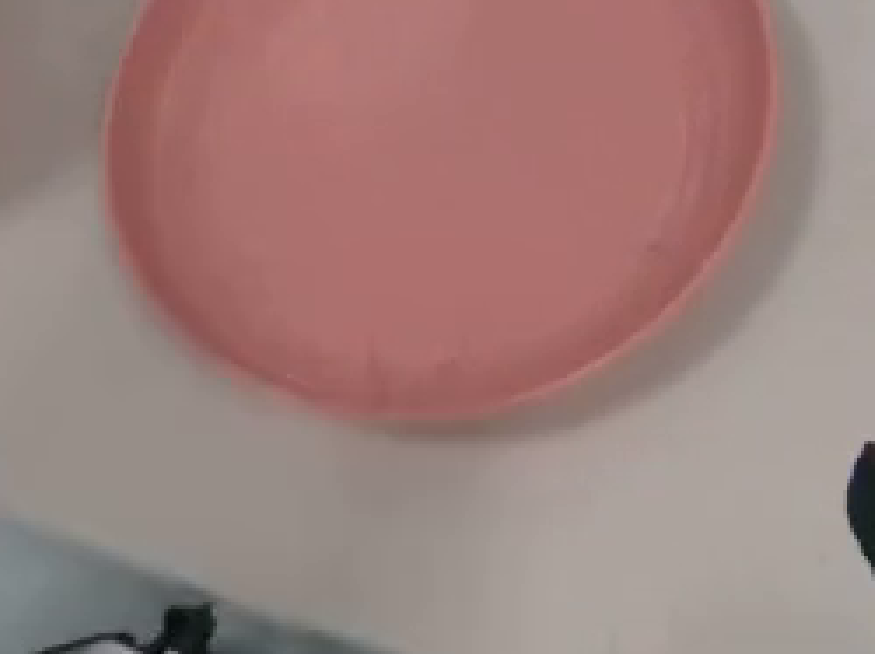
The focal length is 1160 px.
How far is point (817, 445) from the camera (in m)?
0.275
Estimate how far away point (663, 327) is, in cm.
28.9
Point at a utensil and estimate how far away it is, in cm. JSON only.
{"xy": [449, 96], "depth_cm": 32.0}
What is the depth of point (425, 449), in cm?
29.4
